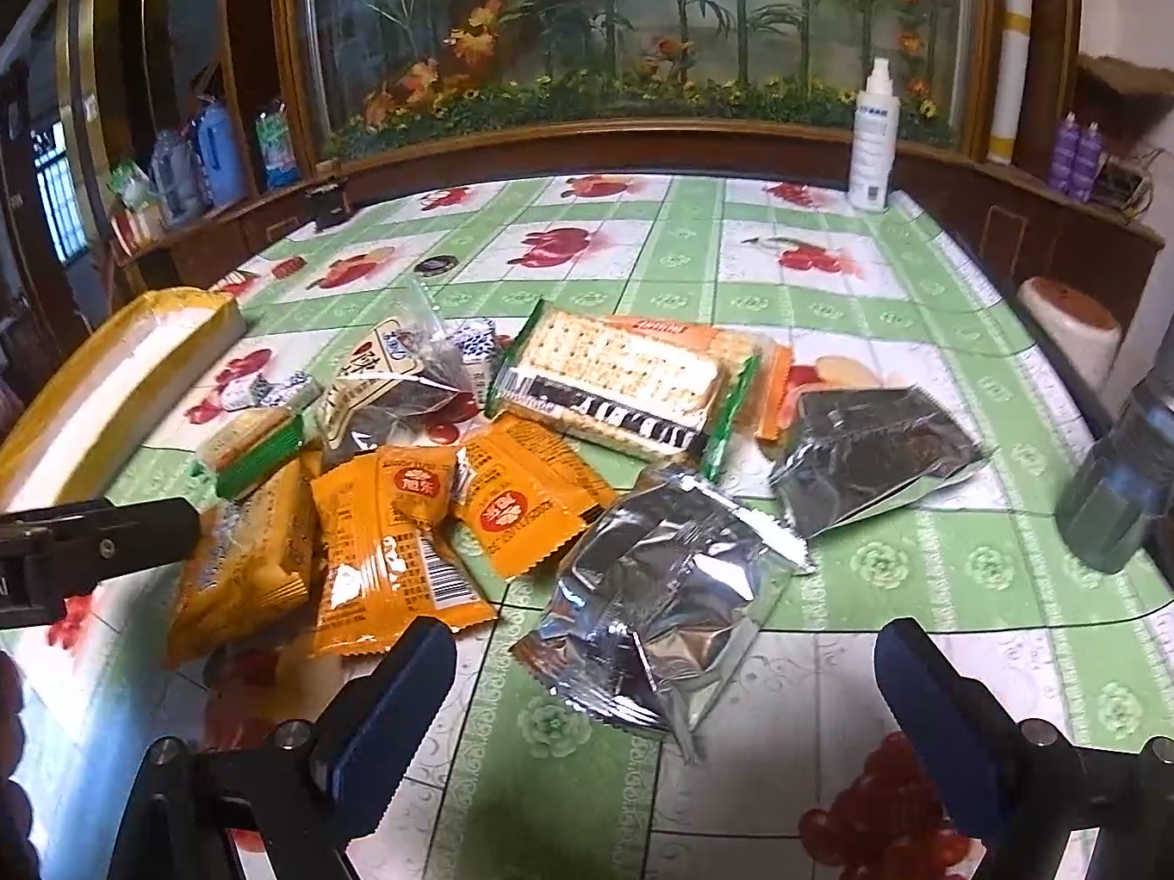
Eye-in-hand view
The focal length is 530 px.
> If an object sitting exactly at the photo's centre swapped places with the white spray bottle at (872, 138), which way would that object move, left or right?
right
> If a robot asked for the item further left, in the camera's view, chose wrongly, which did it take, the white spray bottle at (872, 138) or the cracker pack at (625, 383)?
the white spray bottle
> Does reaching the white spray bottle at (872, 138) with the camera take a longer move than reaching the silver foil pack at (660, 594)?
yes
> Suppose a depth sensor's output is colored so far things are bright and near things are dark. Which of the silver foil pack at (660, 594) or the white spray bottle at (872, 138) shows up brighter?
the white spray bottle
